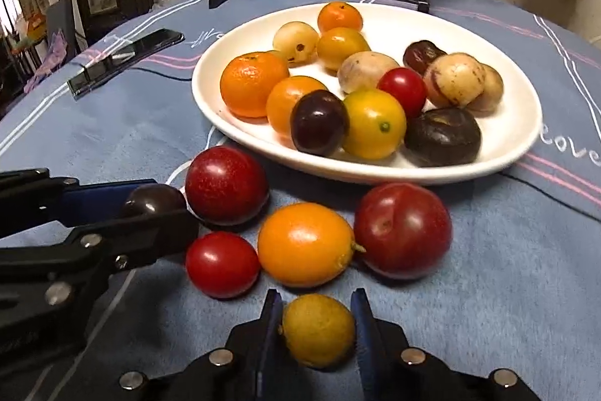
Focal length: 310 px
**Suppose the gripper picks items starting from the bottom of the frame and working up. Which of the small red tomato near 223,265 or the black phone does it pick second?**
The black phone

**In the camera image, which way does the gripper travel when it goes straight from the dark red fruit near 226,181 over to the black phone: left or right?**
Left

**If the arm must stay on the far side of the small red tomato near 223,265 from the black phone, which side of the small red tomato near 223,265 should it be on, left or right?**
Right

**After rotating the image 180 degrees, would the dark red fruit near 226,181 be shown higher than the black phone?**
Yes

**If the black phone and the small red tomato near 223,265 swapped places, would the black phone look bigger to the camera afterward?**
Yes

